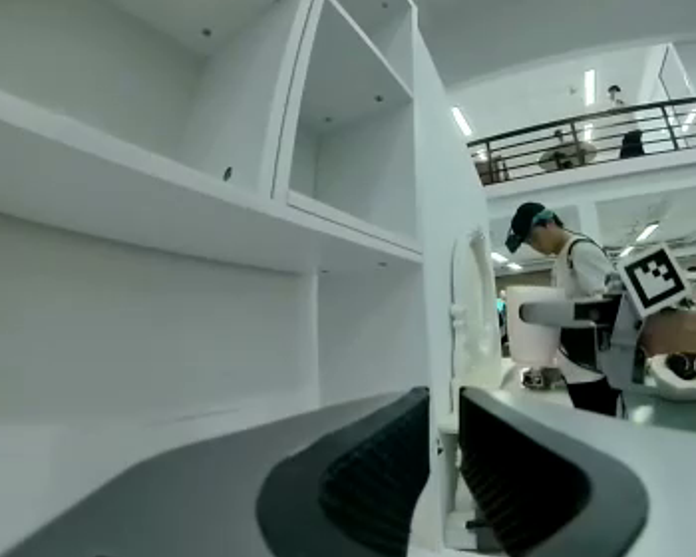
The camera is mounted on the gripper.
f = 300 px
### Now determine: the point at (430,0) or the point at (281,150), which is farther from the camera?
point at (430,0)

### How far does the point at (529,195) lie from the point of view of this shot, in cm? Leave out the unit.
315.6

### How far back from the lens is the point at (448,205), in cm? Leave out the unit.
127.1

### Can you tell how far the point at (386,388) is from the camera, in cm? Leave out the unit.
49.4

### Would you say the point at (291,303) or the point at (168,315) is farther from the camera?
point at (291,303)

